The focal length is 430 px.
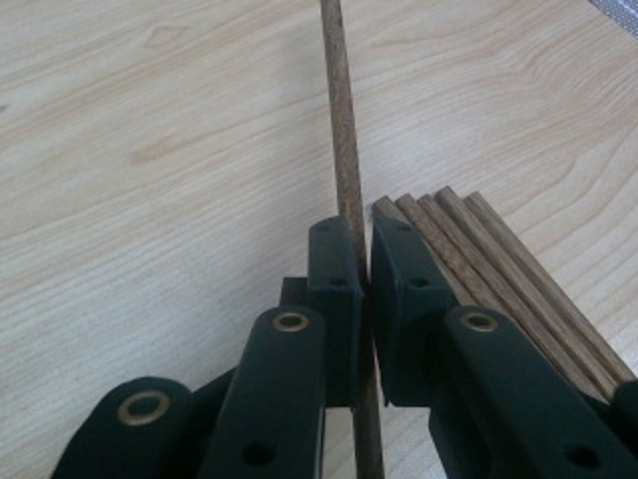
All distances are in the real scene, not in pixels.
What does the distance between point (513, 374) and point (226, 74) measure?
0.171 meters

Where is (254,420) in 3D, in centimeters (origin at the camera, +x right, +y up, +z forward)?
(-0.8, -2.2, 5.3)

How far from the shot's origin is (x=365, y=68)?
0.192 metres

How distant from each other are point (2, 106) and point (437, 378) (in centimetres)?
20.0

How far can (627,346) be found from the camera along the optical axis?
14.5cm

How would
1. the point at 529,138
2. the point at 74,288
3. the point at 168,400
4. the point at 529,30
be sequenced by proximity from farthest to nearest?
the point at 529,30, the point at 529,138, the point at 74,288, the point at 168,400

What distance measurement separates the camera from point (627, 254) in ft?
0.524

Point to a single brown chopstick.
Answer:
(341, 128)

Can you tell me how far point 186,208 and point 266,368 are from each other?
0.366 ft

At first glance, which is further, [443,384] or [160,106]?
[160,106]

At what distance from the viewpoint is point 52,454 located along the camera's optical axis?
127 millimetres

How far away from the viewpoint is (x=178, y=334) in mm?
142

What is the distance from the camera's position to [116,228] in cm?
15.7

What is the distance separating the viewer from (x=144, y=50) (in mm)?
193

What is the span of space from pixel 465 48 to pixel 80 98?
17.3 centimetres

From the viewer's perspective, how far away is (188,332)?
14.2 cm

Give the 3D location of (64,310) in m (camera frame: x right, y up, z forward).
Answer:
(-0.085, -0.024, 0.144)

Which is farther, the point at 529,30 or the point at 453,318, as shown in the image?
the point at 529,30
